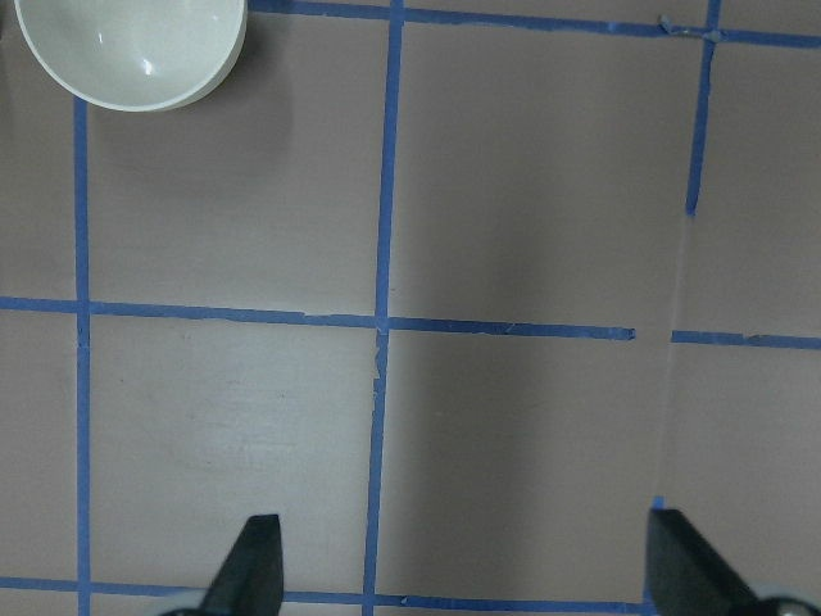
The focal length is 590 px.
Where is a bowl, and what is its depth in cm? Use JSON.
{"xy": [123, 54], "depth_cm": 45.0}
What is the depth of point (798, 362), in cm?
49.3
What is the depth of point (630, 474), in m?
0.501
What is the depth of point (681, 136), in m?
0.471
